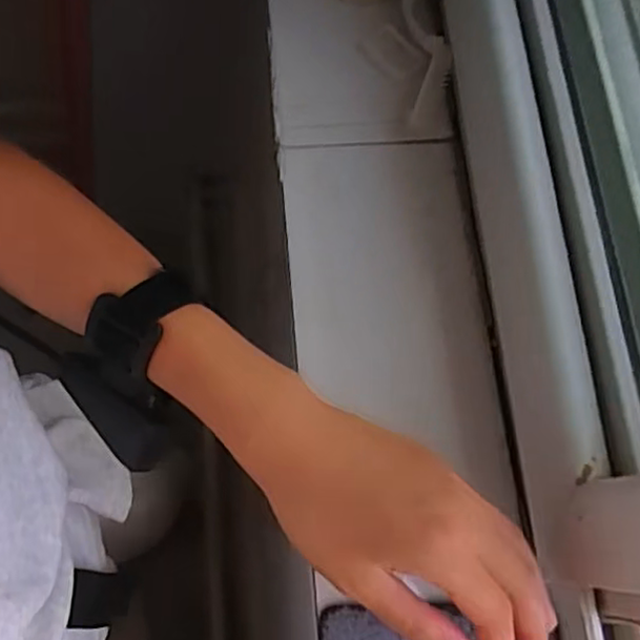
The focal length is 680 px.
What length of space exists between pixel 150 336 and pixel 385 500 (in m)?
0.119

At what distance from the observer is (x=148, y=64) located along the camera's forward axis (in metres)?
1.003

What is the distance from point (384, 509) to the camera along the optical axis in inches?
10.87

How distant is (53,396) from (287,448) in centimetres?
21.2

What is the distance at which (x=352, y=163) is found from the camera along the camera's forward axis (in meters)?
0.433

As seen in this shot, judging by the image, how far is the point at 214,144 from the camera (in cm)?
112.1

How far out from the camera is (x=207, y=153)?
3.708ft

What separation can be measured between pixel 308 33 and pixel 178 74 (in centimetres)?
64.3

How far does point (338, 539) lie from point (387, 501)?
0.024 m

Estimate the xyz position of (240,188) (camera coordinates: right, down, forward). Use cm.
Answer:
(-14.9, -22.8, 117.4)

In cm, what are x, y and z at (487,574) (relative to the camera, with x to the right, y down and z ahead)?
(5.8, 9.5, 27.4)

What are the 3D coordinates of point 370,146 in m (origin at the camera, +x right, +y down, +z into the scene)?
(0.026, -0.107, 0.436)

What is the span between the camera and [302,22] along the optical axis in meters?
0.458

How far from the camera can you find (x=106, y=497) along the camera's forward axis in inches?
15.65

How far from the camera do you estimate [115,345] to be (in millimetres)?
296

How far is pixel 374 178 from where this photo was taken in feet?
1.428
